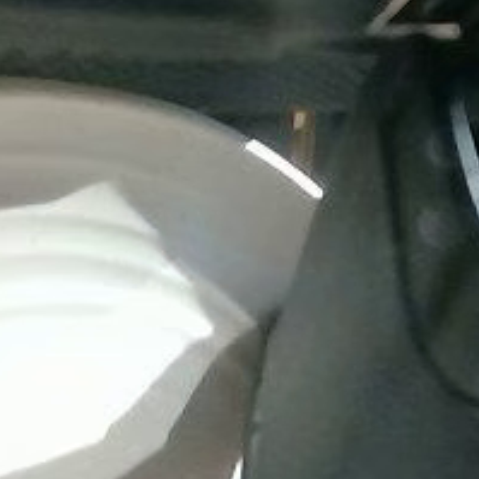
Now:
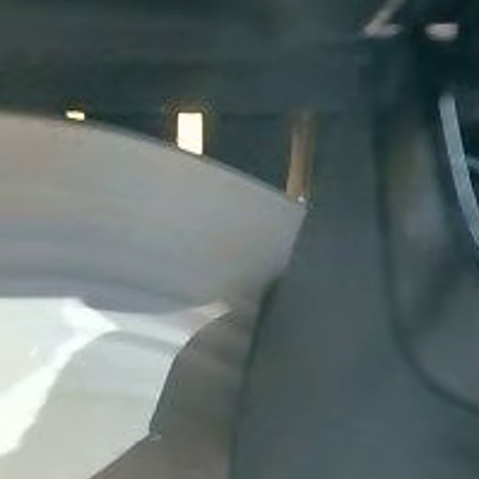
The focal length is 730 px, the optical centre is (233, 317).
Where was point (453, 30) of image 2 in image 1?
on the gripper
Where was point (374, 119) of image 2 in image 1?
on the gripper
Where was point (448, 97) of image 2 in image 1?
on the gripper
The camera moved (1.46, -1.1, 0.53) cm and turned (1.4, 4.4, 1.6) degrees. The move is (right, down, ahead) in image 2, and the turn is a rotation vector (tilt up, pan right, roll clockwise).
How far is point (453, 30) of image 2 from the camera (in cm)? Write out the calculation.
In image 1: it moves with the camera, so can't triangulate
Estimated depth ≈ 6.9 cm
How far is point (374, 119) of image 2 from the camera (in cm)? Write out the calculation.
In image 1: it moves with the camera, so can't triangulate
Estimated depth ≈ 6.6 cm
